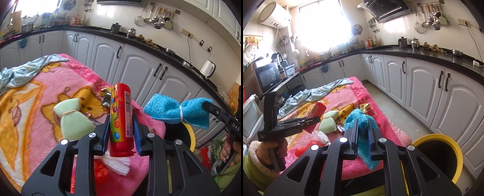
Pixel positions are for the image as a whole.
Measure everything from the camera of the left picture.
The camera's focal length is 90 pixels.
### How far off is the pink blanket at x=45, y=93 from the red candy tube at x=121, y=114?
about 31.9 cm

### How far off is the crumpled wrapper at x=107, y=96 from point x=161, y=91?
about 63.7 cm

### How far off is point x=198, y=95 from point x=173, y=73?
about 30.2 cm

